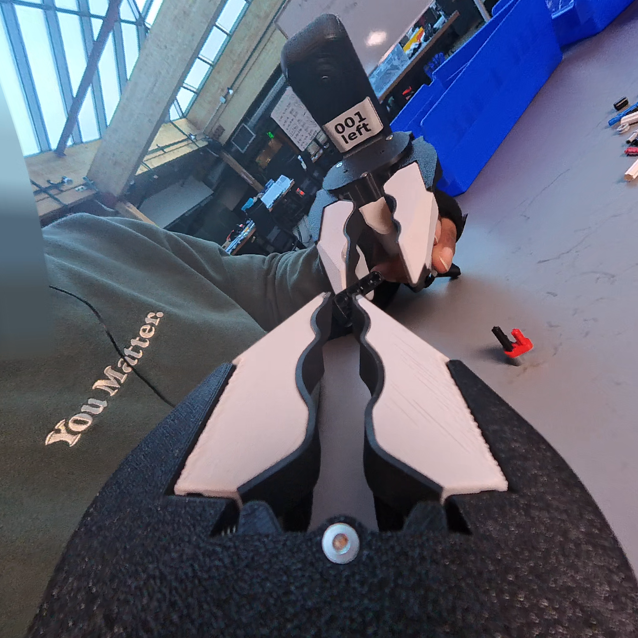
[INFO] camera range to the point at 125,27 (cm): 538.9
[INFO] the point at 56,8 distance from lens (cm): 465.4
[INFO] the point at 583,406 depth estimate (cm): 14.8
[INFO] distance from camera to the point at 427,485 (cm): 6.2
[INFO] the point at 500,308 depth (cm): 23.5
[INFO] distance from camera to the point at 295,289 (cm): 45.1
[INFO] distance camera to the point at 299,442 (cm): 7.2
